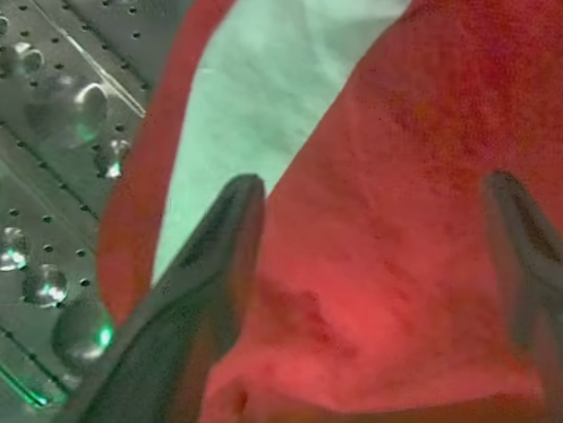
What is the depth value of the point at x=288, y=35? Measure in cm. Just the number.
15.1
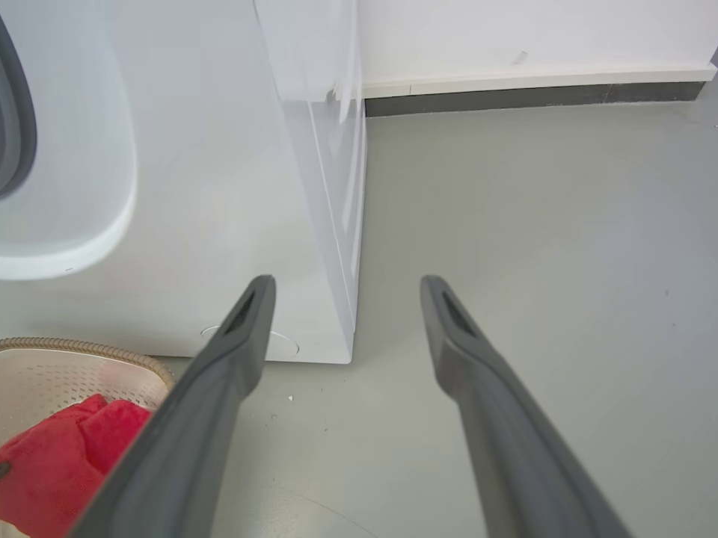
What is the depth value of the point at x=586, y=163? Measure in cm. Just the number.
69.8
